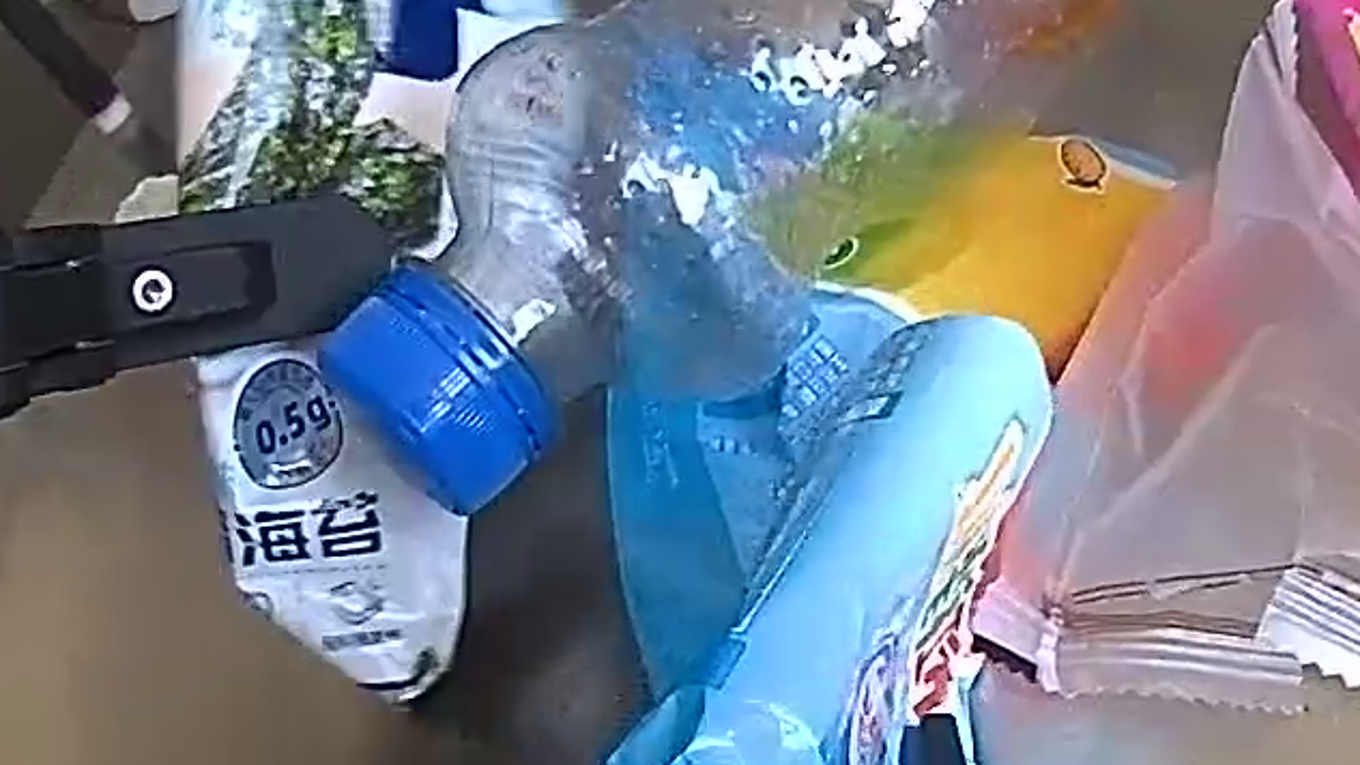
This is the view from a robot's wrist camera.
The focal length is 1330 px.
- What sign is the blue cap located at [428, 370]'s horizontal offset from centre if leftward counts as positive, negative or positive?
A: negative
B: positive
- B
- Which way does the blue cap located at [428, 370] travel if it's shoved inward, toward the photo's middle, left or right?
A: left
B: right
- B
